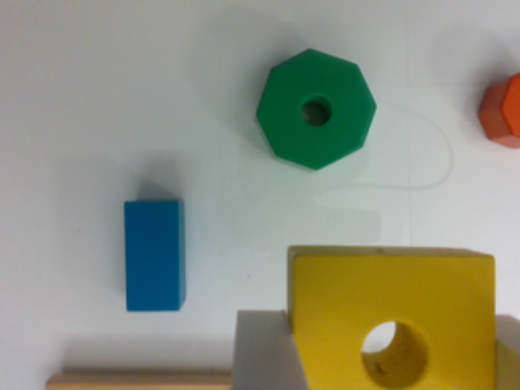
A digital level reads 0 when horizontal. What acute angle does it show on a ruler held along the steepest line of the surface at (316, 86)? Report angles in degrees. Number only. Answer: 1
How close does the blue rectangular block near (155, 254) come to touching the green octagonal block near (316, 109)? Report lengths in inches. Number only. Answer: 2.2
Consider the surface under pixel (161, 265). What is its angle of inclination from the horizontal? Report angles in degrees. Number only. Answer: 2
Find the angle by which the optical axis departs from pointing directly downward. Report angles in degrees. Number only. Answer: 2
